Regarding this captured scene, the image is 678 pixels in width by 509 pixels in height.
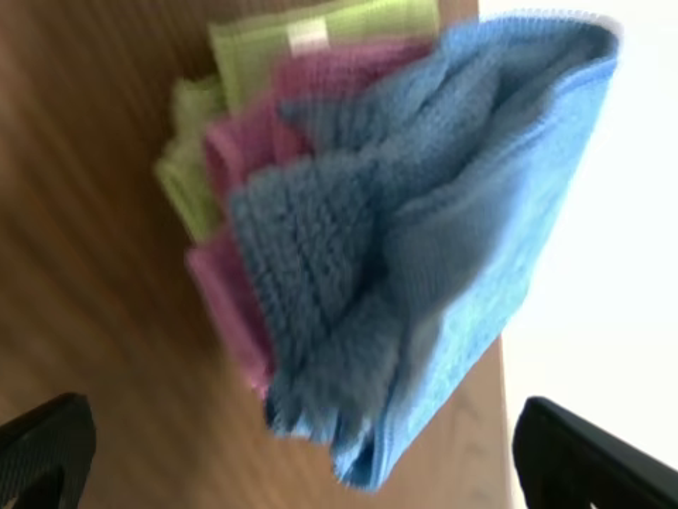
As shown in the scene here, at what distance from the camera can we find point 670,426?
49.6 centimetres

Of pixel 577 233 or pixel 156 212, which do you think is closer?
pixel 156 212

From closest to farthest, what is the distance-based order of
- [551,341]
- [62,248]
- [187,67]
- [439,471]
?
[62,248]
[187,67]
[439,471]
[551,341]

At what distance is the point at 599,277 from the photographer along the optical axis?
42.8 centimetres

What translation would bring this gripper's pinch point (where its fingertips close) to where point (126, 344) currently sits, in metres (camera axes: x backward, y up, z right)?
(-0.061, 0.002, -0.066)

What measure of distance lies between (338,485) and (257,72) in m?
0.261

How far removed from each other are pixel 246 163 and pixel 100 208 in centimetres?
5.2

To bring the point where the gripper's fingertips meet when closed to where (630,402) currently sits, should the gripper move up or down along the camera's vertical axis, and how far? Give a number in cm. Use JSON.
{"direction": "down", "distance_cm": 12.1}

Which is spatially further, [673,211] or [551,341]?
[551,341]

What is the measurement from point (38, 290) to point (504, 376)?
0.556m

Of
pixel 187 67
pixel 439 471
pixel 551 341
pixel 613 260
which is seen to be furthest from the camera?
pixel 551 341

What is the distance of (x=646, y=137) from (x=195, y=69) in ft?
1.058

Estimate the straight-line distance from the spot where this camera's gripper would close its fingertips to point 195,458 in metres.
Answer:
0.125

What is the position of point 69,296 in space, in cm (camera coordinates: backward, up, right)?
(-13.6, -1.3, -8.4)

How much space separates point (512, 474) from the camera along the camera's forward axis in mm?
735

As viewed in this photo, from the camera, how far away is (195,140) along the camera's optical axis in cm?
14.2

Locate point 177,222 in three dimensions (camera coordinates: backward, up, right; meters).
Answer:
(-0.162, 0.012, -0.059)

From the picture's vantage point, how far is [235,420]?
20.8 centimetres

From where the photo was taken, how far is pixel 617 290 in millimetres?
426

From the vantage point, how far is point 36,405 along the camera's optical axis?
13.5cm

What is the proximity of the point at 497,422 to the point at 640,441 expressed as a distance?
0.483ft

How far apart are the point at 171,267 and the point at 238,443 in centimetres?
9.9

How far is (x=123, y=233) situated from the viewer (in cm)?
14.6

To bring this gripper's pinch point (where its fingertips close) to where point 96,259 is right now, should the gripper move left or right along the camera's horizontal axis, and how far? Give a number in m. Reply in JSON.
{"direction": "left", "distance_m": 0.069}

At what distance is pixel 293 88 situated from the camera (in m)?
0.132

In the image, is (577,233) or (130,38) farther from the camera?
(577,233)

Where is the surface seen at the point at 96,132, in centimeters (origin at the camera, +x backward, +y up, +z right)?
(-13.2, 3.7, -7.3)
